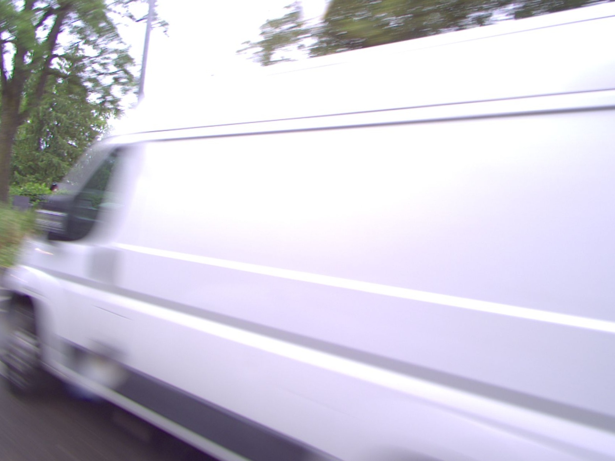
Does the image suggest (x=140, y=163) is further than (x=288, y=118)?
Yes

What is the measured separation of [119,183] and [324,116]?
1.52 metres

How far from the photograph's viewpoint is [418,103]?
1475 millimetres

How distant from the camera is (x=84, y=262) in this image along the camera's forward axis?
8.83 ft

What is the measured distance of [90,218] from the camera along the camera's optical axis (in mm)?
2749

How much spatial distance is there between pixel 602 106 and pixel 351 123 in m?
0.88

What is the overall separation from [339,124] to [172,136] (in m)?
1.20

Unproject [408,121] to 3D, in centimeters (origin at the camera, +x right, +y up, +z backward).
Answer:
(43, 44, -160)

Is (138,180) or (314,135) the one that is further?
(138,180)

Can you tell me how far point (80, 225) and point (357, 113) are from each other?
2266 mm

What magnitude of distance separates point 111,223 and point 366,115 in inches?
71.0

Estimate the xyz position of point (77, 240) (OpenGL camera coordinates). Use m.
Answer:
(-1.67, -0.07, -2.85)

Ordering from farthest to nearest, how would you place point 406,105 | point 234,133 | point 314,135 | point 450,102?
point 234,133 → point 314,135 → point 406,105 → point 450,102

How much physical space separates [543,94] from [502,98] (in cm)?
12

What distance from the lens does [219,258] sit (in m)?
2.02

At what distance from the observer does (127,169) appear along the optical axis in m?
2.56

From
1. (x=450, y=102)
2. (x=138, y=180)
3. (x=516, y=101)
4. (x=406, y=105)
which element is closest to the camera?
(x=516, y=101)

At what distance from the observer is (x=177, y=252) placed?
7.18 feet

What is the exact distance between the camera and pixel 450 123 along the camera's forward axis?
1.35 m

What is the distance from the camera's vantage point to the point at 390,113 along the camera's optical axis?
152 centimetres

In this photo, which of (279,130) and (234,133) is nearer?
(279,130)

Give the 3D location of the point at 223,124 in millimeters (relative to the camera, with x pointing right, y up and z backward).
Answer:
(-474, 576, -2189)

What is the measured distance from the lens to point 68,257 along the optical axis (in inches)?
111
